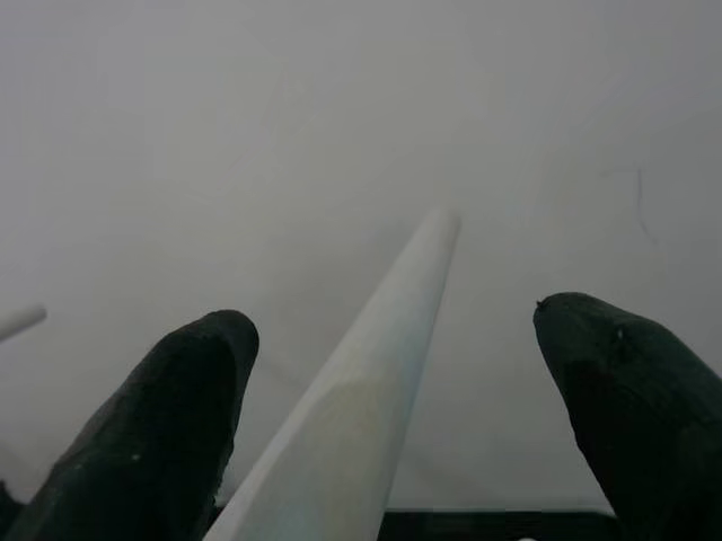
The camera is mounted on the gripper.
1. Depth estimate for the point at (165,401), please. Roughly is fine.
Somewhere near 0.07 meters.
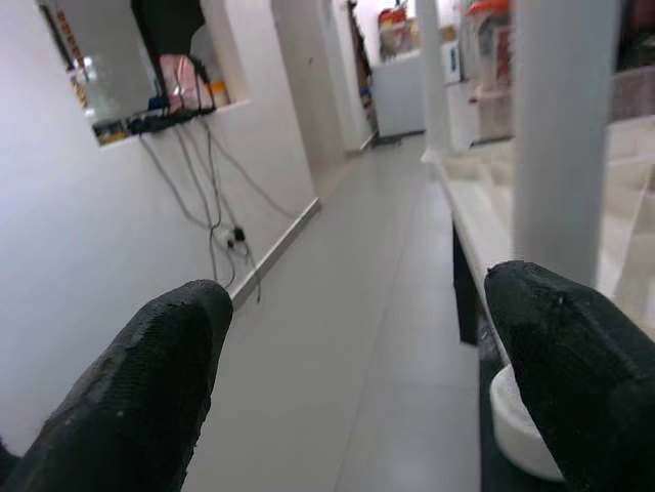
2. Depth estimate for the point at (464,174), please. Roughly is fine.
Somewhere near 0.57 meters.
